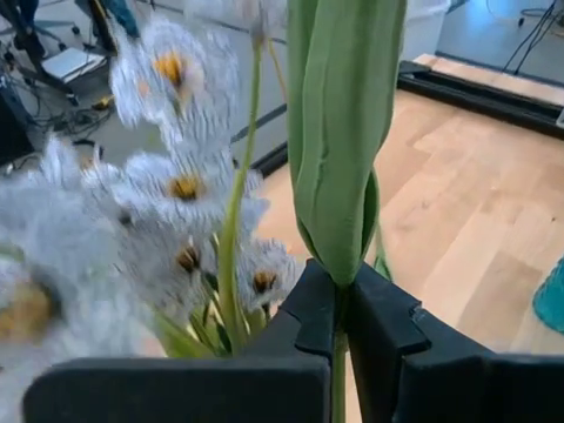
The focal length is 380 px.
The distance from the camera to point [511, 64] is 103.4in.
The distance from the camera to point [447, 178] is 20.4in.
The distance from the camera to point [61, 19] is 124.3in.
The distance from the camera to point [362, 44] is 2.9in.
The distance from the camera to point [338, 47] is 3.0in.
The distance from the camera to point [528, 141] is 22.4in.
